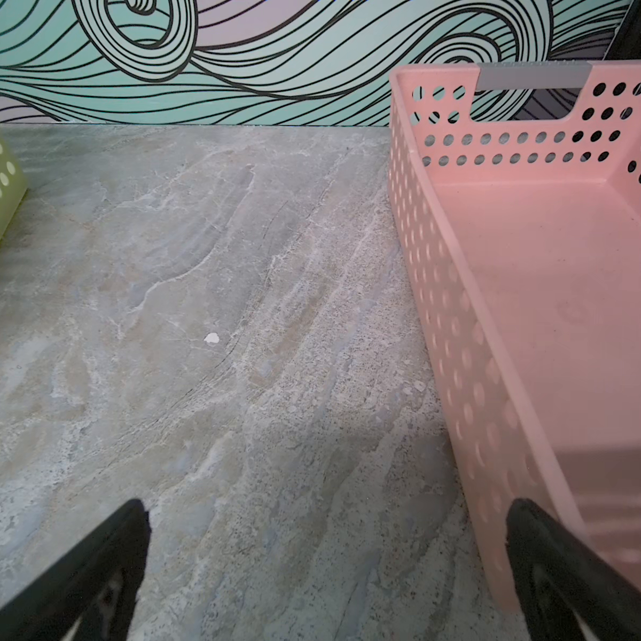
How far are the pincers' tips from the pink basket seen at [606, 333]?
21.2 cm.
